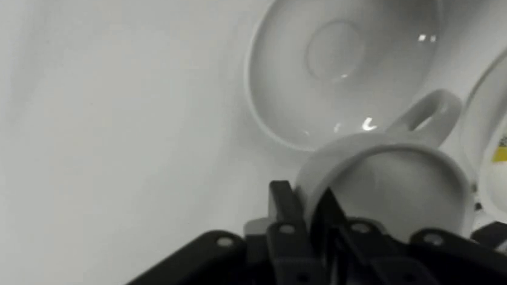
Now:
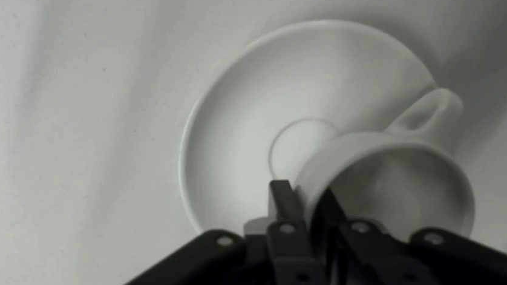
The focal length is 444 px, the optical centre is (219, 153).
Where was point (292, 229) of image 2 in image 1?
on the gripper
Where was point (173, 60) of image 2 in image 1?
out of view
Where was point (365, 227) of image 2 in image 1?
on the gripper
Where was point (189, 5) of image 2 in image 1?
out of view
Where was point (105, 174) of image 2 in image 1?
[170, 61]
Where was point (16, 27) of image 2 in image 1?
out of view
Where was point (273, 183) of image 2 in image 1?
on the gripper
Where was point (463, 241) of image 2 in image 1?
on the gripper
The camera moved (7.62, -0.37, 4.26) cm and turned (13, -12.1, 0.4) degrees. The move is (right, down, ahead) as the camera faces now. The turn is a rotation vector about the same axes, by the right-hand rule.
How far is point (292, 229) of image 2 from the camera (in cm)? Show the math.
Match in image 1: it moves with the camera, so can't triangulate
Depth by eye ≈ 12.7 cm
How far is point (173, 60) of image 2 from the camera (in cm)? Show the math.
Match in image 1: out of view, so can't triangulate
Depth by eye ≈ 18.7 cm
